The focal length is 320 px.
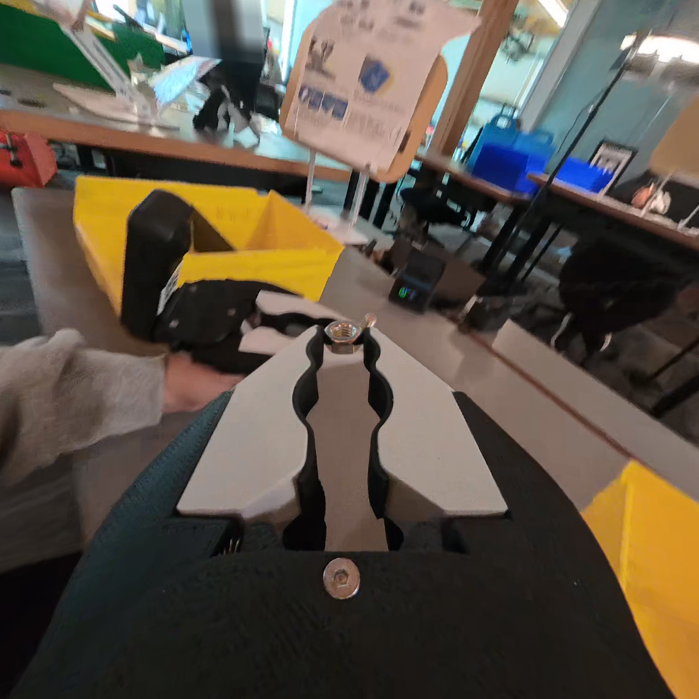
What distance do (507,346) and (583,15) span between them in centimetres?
411.1

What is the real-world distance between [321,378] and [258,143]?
75.5 centimetres

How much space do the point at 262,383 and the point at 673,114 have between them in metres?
4.207

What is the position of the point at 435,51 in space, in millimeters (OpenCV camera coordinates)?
(157, -554, 615)

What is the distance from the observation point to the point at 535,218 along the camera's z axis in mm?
1879

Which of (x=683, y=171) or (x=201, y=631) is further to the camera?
(x=683, y=171)

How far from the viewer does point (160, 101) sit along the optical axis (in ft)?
2.291

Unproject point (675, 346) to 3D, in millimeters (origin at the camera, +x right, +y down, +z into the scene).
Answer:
(2967, -10, 2966)

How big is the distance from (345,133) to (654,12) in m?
3.915

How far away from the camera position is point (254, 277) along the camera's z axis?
40.9 cm

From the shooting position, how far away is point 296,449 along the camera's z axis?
0.249 ft

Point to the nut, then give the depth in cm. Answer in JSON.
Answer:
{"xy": [341, 335], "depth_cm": 14.0}

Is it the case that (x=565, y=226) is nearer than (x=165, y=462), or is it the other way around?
(x=165, y=462)

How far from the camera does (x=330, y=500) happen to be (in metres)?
0.283

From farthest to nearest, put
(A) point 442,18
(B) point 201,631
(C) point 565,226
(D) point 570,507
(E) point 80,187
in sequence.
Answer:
1. (C) point 565,226
2. (A) point 442,18
3. (E) point 80,187
4. (D) point 570,507
5. (B) point 201,631

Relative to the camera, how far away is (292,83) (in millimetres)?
725

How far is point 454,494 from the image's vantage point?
0.216 ft

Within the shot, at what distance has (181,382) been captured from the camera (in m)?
0.261
